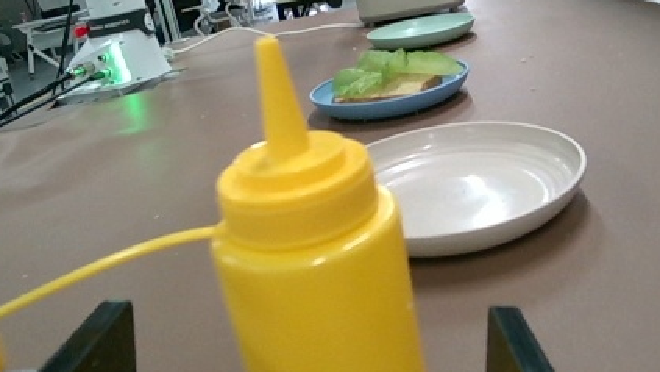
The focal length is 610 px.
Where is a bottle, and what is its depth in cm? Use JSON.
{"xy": [309, 252], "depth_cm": 13.2}
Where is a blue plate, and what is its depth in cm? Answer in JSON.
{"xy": [395, 107], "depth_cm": 66.4}
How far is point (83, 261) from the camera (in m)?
0.468
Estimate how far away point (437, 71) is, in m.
0.739
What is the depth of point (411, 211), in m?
0.429
